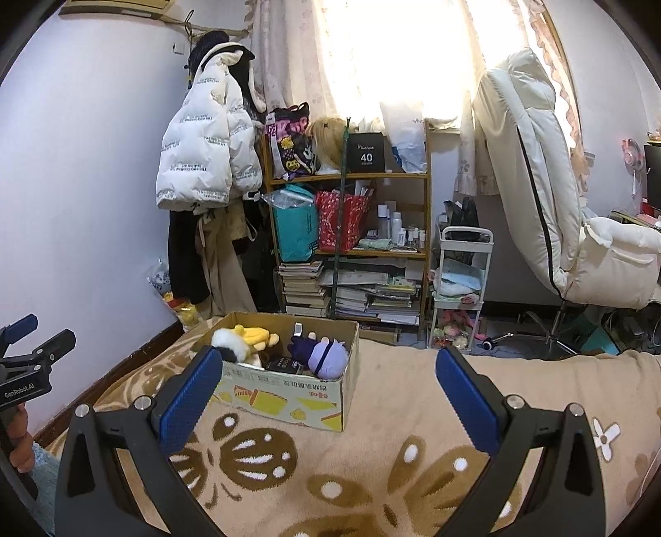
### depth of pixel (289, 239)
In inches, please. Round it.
Maybe 42 inches.

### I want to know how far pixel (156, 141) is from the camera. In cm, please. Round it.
Roughly 98 centimetres.

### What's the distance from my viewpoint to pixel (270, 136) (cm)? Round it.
It's 94 centimetres away.

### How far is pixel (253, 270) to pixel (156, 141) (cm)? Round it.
Estimated: 91 centimetres.

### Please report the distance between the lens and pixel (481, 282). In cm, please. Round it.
Pixel (481, 282) sits about 86 centimetres away.

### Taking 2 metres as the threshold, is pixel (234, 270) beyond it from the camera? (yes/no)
no

